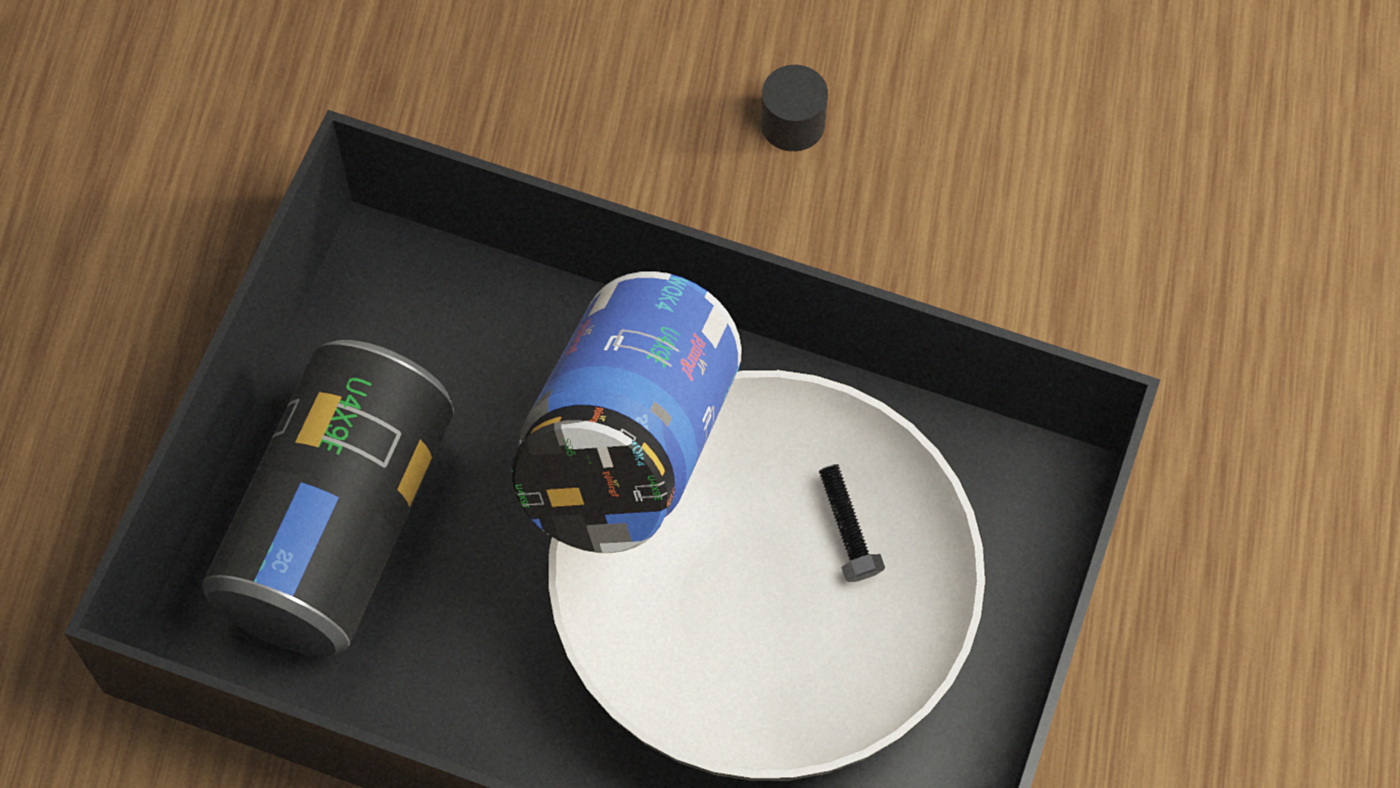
**Question:** Say the depth of the bowl at x=771, y=597. No need to be exact.
**Answer:** Judging by eye, the bowl at x=771, y=597 is 42 in from the camera.

**Question:** The bolt at x=849, y=528 — depth? No need to be exact.
**Answer:** The bolt at x=849, y=528 lies at roughly 42 in from the camera.

**Question:** I want to know how far the spot at pixel x=839, y=307 is from the camera. No need to be exact.
**Answer:** The picture puts the spot at pixel x=839, y=307 at a depth of 43 in.

